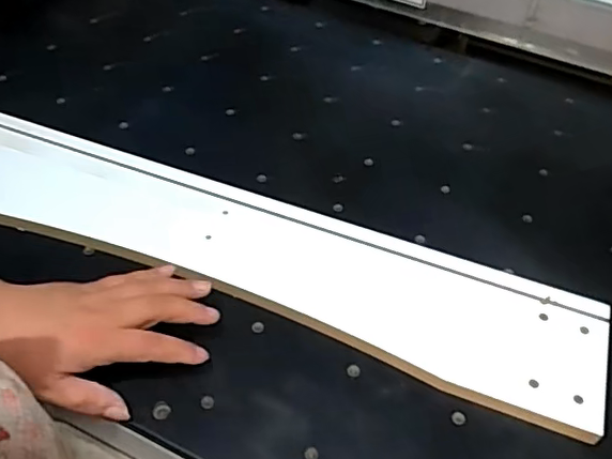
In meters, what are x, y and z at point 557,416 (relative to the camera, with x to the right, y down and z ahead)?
(0.178, 0.132, 0.417)

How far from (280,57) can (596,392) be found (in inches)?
20.38

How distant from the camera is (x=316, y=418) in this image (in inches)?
16.81

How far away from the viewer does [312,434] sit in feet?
1.375

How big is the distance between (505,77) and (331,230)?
1.146ft

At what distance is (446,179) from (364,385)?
250 millimetres

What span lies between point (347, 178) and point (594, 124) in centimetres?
30.1

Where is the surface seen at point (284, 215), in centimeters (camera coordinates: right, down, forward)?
(-1.9, -1.3, 54.5)

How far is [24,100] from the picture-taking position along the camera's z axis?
0.674 meters

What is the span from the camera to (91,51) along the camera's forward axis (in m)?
0.741

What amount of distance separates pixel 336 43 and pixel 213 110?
21.0cm

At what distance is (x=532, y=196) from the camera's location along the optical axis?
0.592 m

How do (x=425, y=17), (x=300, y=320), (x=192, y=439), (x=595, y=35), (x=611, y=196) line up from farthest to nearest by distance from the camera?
(x=425, y=17), (x=595, y=35), (x=611, y=196), (x=300, y=320), (x=192, y=439)

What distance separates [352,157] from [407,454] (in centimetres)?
31.3

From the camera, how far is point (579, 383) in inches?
17.03

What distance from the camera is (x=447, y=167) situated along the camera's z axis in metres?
0.615

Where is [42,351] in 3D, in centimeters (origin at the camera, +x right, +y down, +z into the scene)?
(-17.2, 8.0, 39.9)

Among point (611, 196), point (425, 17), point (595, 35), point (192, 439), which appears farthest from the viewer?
point (425, 17)

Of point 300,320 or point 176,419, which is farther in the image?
point 300,320

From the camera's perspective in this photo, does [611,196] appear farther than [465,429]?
Yes

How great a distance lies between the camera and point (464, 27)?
0.729 meters

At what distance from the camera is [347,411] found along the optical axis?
43.2 cm

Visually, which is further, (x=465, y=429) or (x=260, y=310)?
(x=260, y=310)
